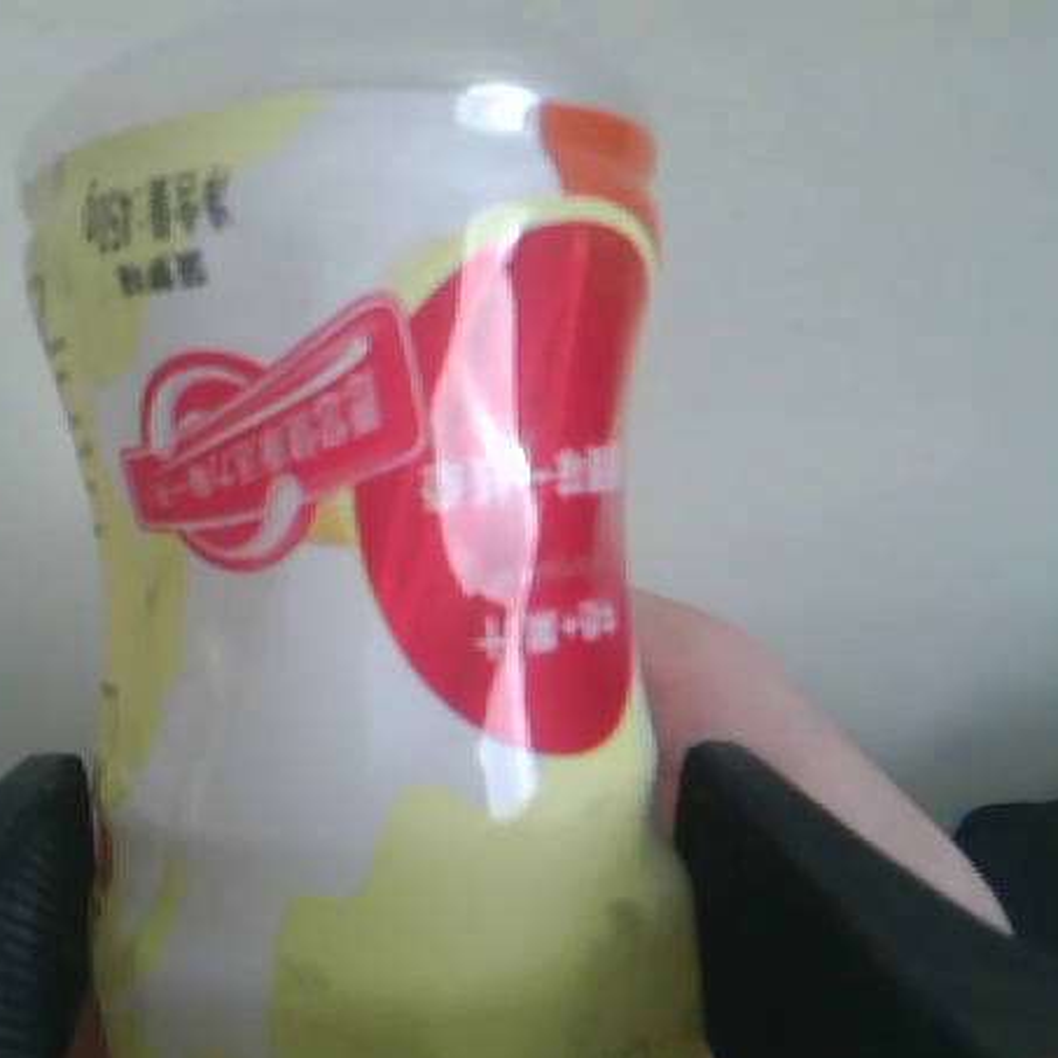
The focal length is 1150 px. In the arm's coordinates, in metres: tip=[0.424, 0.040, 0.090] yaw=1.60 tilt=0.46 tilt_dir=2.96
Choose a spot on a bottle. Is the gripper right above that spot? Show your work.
Bottle: at (344, 251)
Spot straight below the gripper: (383, 838)
Gap right in the picture ~ -0.010 m
Gap up in the picture ~ 0.050 m
Picture right, in the arm's axes = (cos(yaw), sin(yaw)) = (cos(1.60), sin(1.60)) = (-0.029, 1.000)
Picture up, in the arm's axes = (-sin(yaw), cos(yaw)) = (-1.000, -0.029)
Move = gap right * picture right + gap up * picture up = -0.010 * (-0.029, 1.000) + 0.050 * (-1.000, -0.029) = (-0.050, -0.011) m
Target = tip + move = (0.424, 0.040) + (-0.050, -0.011) = (0.374, 0.029) m
Length of the move = sqrt((-0.050)**2 + (-0.011)**2) = 0.051 m
Lined up (within 0.02 m)? 0.051 >= 0.02, so no
